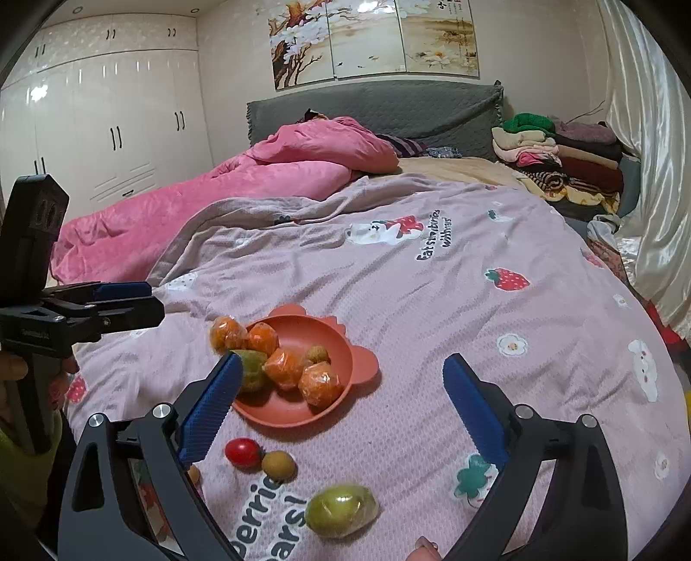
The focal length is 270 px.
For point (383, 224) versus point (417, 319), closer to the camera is point (417, 319).
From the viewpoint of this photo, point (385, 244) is 0.470 metres away.
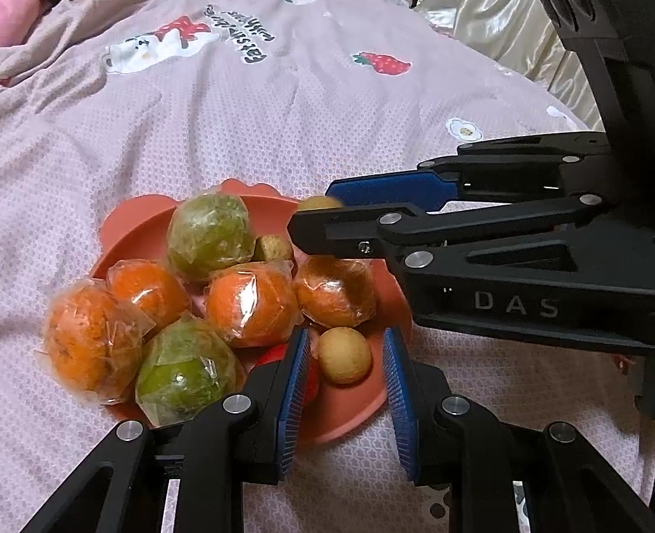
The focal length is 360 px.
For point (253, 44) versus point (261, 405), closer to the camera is point (261, 405).
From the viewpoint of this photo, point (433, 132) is 0.267 metres away.
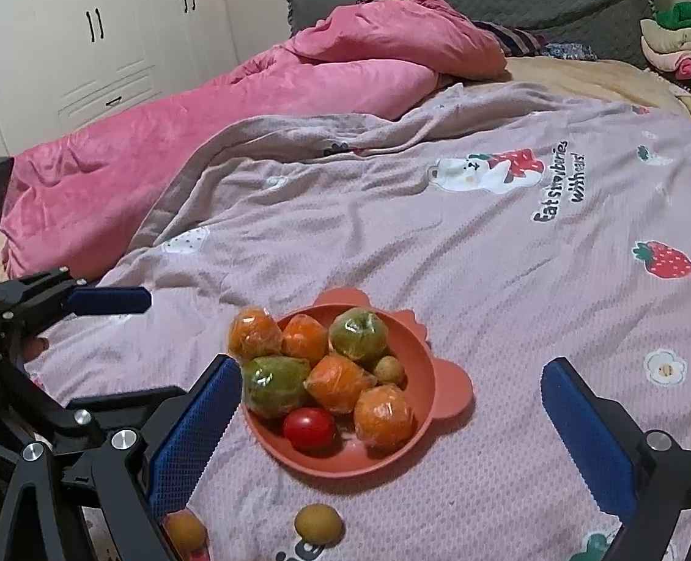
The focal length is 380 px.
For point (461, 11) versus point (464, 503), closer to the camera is point (464, 503).
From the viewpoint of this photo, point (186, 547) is 0.177 metres away.
